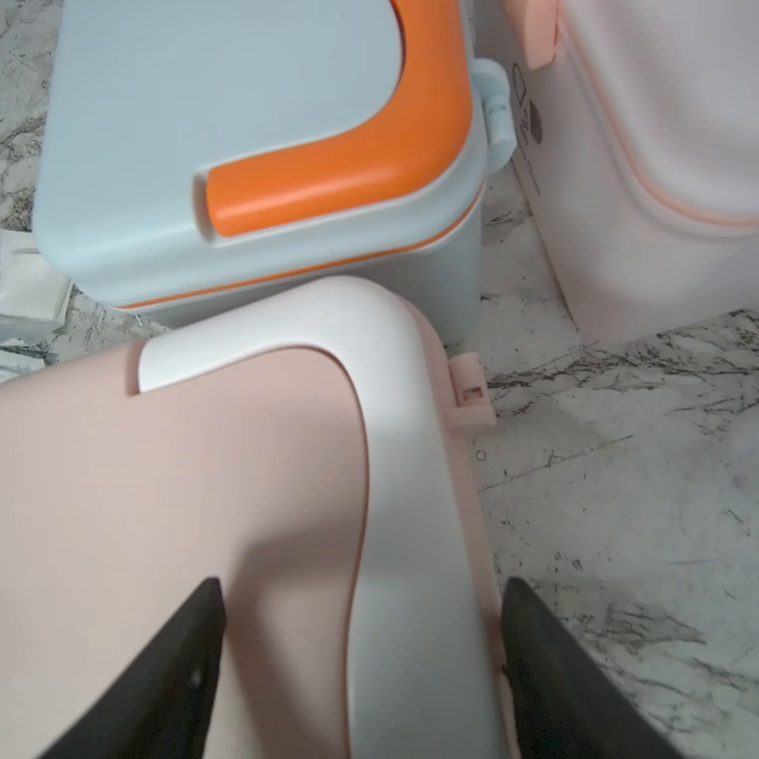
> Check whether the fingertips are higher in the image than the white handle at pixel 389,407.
No
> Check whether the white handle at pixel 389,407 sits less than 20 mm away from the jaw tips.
No
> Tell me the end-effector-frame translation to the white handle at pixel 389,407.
Right 5 mm / up 40 mm / forward 17 mm
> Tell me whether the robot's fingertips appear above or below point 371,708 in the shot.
Above
